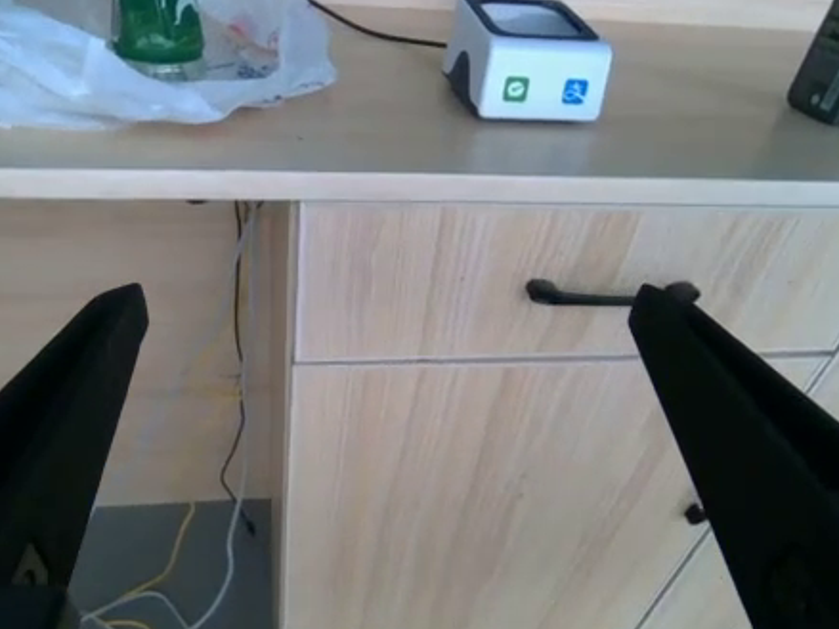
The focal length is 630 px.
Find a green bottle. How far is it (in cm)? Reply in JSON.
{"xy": [159, 27], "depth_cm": 45.2}
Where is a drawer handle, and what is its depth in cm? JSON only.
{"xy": [545, 291], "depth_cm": 44.3}
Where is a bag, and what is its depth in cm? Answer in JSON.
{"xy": [23, 67], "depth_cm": 33.8}
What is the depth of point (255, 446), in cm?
113.5
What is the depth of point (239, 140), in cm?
39.7
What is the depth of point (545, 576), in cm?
67.9
